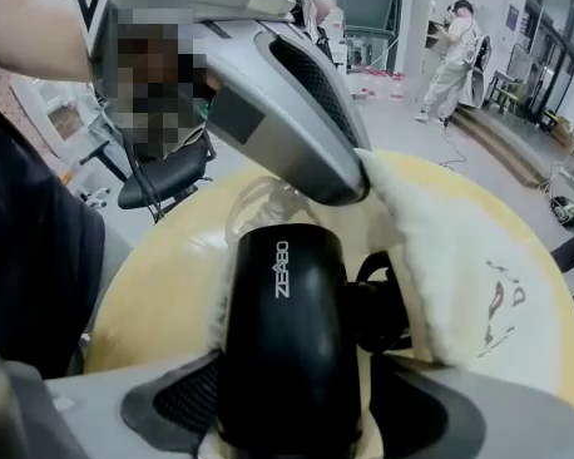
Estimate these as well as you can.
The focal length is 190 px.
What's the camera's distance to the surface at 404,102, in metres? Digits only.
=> 2.37
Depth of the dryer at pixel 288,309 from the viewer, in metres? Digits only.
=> 0.09
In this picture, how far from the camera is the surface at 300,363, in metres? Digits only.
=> 0.08
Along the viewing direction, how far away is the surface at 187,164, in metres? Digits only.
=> 0.86
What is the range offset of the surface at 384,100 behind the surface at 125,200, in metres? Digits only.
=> 1.58
